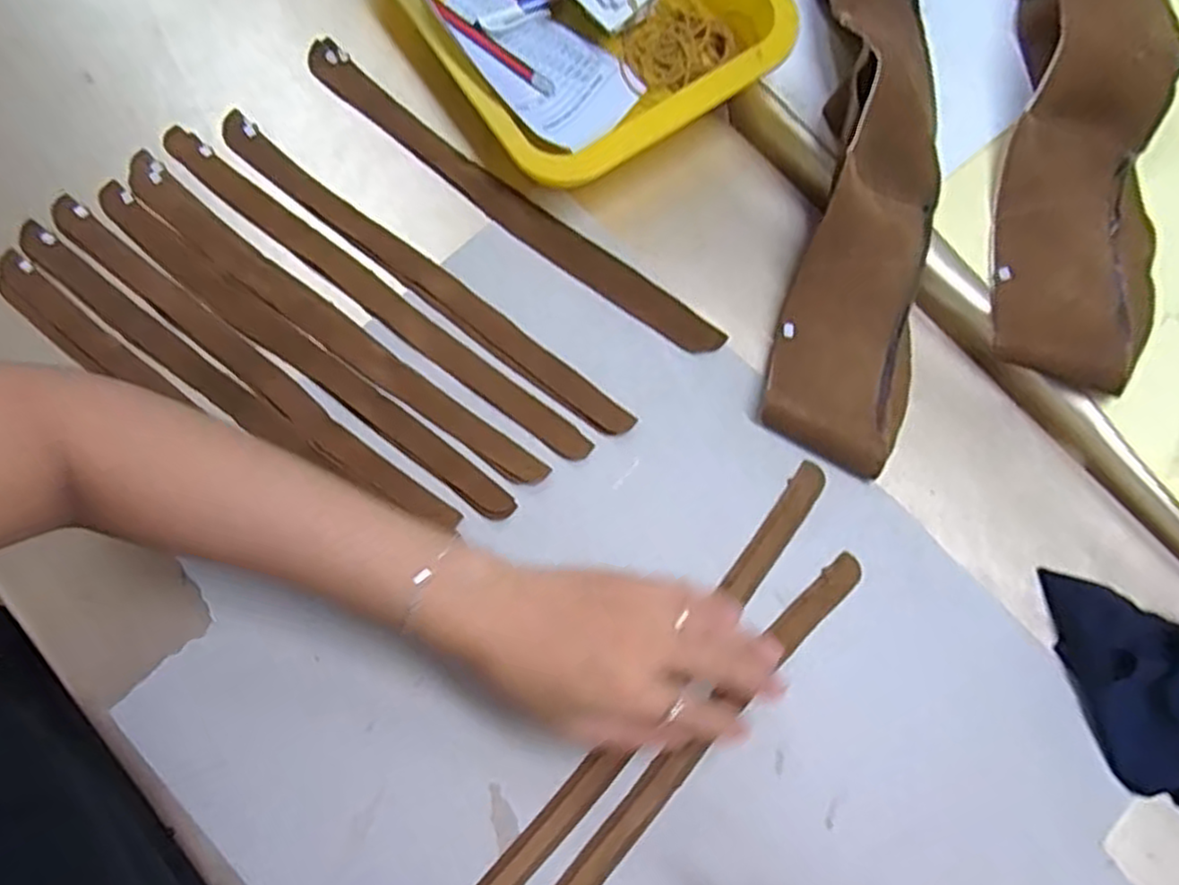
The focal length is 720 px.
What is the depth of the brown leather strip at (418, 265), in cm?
44.4
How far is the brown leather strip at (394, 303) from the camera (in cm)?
44.3
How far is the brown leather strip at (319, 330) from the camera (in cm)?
43.6
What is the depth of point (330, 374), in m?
0.426
